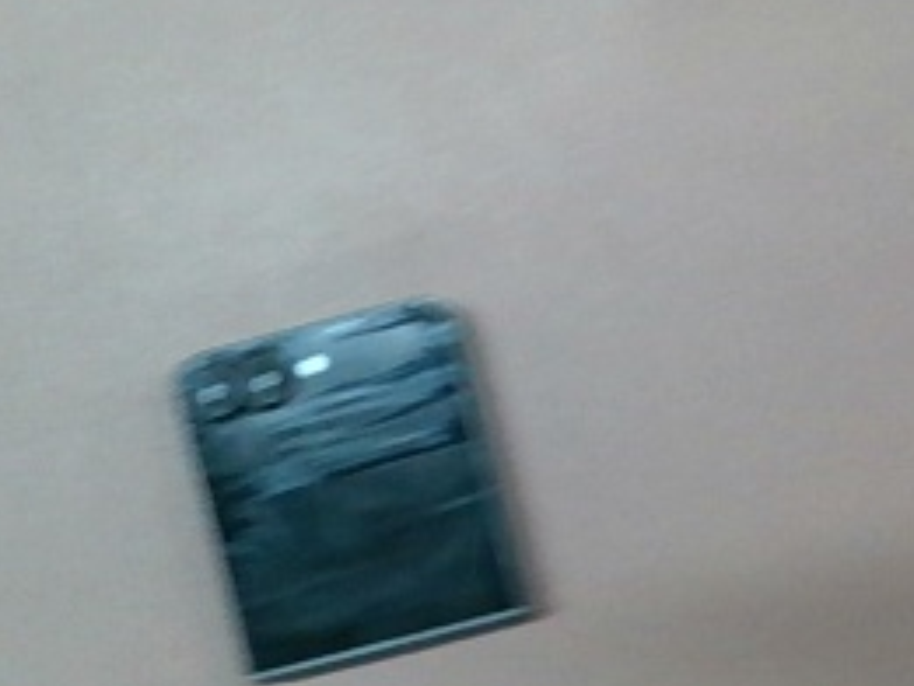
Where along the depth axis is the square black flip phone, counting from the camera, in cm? 34.8
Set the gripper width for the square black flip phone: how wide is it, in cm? 7.4
